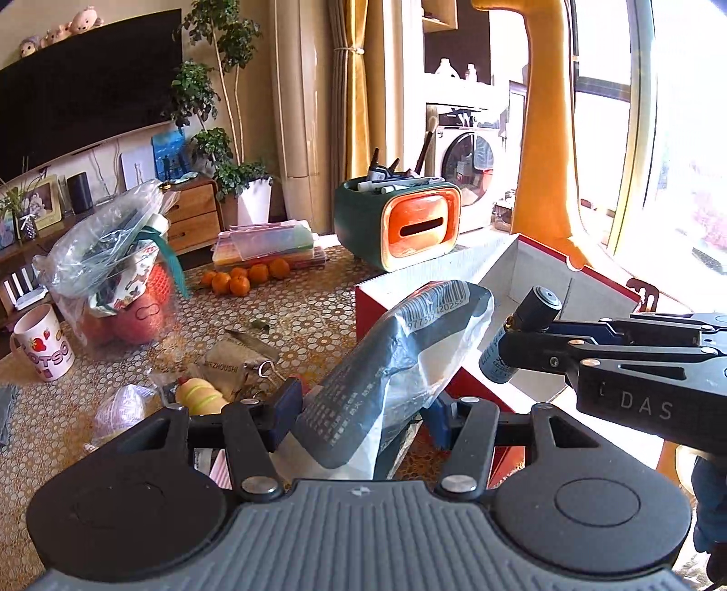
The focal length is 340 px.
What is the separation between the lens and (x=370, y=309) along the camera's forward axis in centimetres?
32.7

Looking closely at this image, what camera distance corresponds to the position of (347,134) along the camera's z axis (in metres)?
1.540

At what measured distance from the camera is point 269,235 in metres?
0.632

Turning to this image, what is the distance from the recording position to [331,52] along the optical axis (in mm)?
1388

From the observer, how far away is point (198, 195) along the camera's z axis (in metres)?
1.496

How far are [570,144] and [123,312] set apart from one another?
92.6cm

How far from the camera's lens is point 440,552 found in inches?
1.65

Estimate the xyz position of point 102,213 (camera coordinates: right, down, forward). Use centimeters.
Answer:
(-36.7, -12.7, 37.1)

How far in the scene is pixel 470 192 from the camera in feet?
6.625

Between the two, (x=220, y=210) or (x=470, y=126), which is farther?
(x=470, y=126)

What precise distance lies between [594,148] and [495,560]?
9.438 ft

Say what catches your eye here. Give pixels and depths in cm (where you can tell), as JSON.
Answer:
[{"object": "binder clip", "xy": [269, 369]}, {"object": "rounded yellow squeeze bottle", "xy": [200, 397], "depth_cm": 29.2}, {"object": "desk", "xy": [314, 314], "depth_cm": 49.6}, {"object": "soft plastic packet", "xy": [391, 364], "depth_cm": 10.0}, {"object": "kraft paper pouch", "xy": [232, 364], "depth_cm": 35.1}, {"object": "pinkish wrapped packet", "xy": [121, 409], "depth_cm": 27.2}]

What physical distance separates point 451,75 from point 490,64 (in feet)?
0.953

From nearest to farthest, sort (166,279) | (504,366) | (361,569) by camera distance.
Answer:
(361,569) → (504,366) → (166,279)

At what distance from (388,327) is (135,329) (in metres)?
0.445

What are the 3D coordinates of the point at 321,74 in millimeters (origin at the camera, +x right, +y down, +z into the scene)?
(-192, -1158, 1440)

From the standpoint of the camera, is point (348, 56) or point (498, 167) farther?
point (498, 167)

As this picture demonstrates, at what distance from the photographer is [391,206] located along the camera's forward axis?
49.8 centimetres
